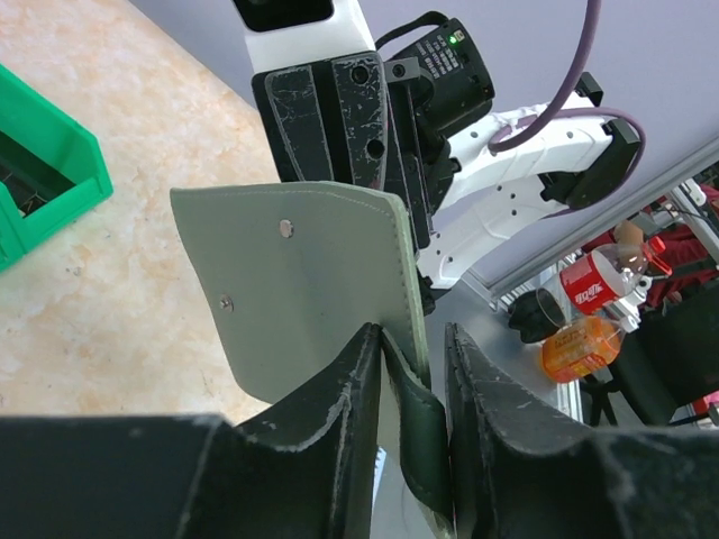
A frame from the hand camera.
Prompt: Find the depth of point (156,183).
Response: Depth: 64.1 cm.

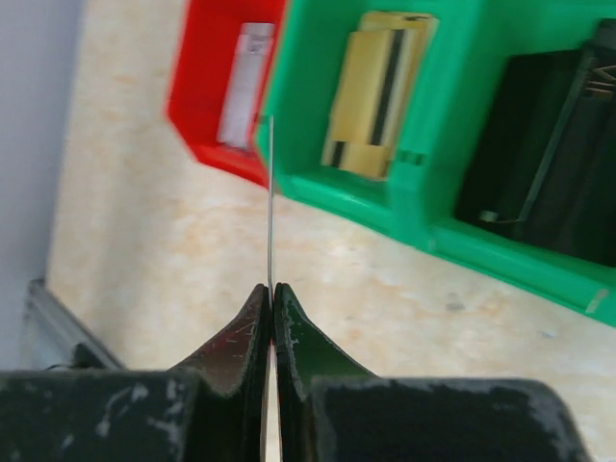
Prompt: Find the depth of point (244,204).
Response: Depth: 42.1 cm.

